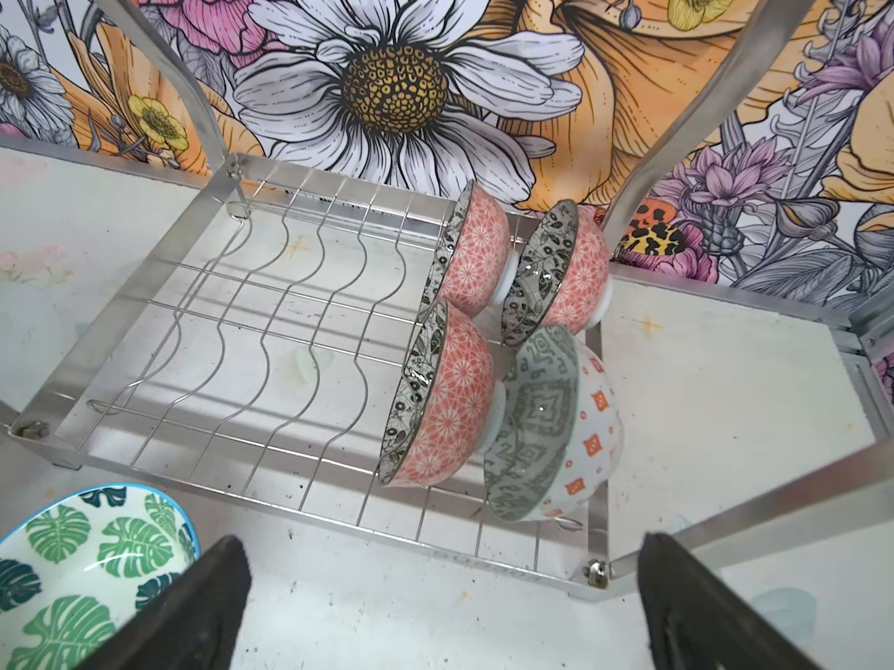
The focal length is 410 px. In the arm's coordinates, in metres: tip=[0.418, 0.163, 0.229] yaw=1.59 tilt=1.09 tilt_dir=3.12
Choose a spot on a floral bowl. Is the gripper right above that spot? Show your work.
Floral bowl: at (103, 550)
Where the gripper would land: (413, 614)
Error right in the picture: about -0.197 m
Error up in the picture: about 0.031 m
Picture right, in the arm's axes = (cos(yaw), sin(yaw)) = (cos(1.59), sin(1.59)) = (-0.019, 1.000)
Picture up, in the arm's axes = (-sin(yaw), cos(yaw)) = (-1.000, -0.019)
Move = error right * picture right + error up * picture up = -0.197 * (-0.019, 1.000) + 0.031 * (-1.000, -0.019) = (-0.027, -0.198) m
Target = tip + move = (0.418, 0.163) + (-0.027, -0.198) = (0.391, -0.035) m
Length of the move = sqrt((-0.027)^2 + (-0.198)^2) = 0.200 m
Lined up (within 0.02 m)? 0.200 >= 0.02, so no
